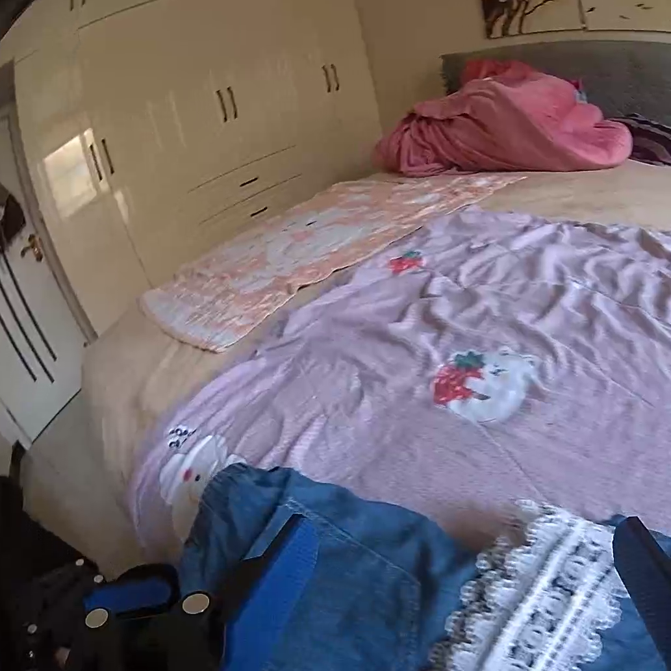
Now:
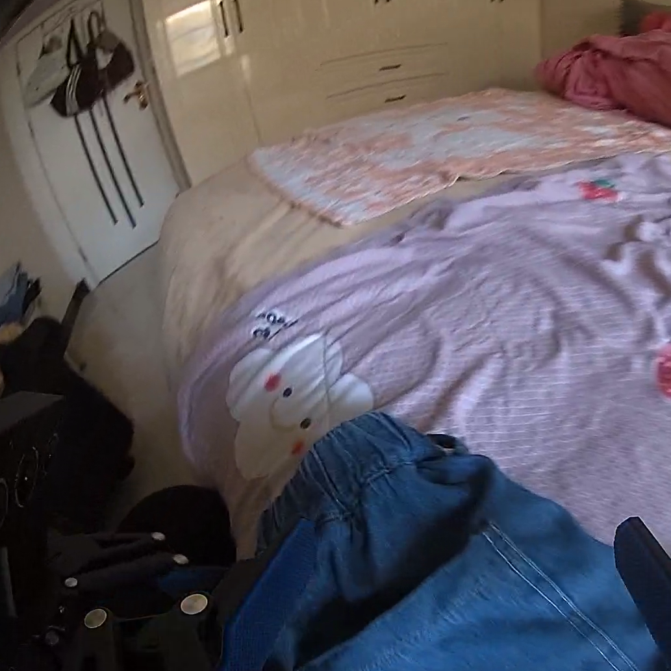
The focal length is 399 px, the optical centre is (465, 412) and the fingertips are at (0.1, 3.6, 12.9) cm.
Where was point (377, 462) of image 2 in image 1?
[233, 485]
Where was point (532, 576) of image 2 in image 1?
[339, 537]
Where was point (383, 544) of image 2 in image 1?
[242, 527]
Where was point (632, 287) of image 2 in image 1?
[412, 336]
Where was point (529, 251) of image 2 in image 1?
[341, 335]
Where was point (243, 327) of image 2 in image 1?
[162, 443]
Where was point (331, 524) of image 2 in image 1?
[214, 526]
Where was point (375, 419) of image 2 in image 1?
[233, 466]
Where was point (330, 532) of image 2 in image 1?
[215, 531]
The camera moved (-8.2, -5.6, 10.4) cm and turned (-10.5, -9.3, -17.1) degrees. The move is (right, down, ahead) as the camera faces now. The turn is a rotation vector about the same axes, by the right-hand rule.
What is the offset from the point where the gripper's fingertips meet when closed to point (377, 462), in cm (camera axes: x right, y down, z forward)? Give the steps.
Match in image 1: (233, 485)
Lens distortion: large, but it has little effect on this depth
Corrected for the turn = (233, 485) rotated by (10.5, 9.3, 17.1) degrees = (313, 353)
Shift in y = 353 − 462 = -109 px
Pixels from centre = 353 − 412 = -59 px
Depth = (focal length × move down − pixels from centre × move ahead) ÷ shift = (399 × (-5.6) − (-59) × 10.4) ÷ (-109) = (-2234.4 − (-613.6)) ÷ (-109) = -1620.8 ÷ (-109) = 14.9 cm
Right of the camera = (x − centre x) × depth ÷ focal length = (377 − 465) × 14.9 ÷ 399 = -3.3 cm
Down from the camera = (y − centre y) × depth ÷ focal length = (462 − 412) × 14.9 ÷ 399 = 1.9 cm
From the fingertips = (right, down, depth) − fingertips = (-3.3, 1.9, 14.9) − (0.1, 3.6, 12.9) = (-3.4, -1.7, 2.0) cm
Between the fingers? no
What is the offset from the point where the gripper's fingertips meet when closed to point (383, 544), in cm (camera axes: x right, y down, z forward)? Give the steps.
Match in image 1: (242, 527)
Lens distortion: large, but it has little effect on this depth
Corrected for the turn = (242, 527) rotated by (10.5, 9.3, 17.1) degrees = (312, 392)
Shift in y = 392 − 544 = -152 px
Pixels from centre = 392 − 412 = -20 px
Depth = (focal length × move down − pixels from centre × move ahead) ÷ shift = (399 × (-5.6) − (-20) × 10.4) ÷ (-152) = (-2234.4 − (-208)) ÷ (-152) = -2026.4 ÷ (-152) = 13.3 cm
Right of the camera ≈ -2.9 cm
Down from the camera ≈ 4.6 cm
From the fingertips = (right, down, depth) − fingertips = (-2.9, 4.6, 13.3) − (0.1, 3.6, 12.9) = (-3.0, 1.0, 0.4) cm
Between the fingers? maybe
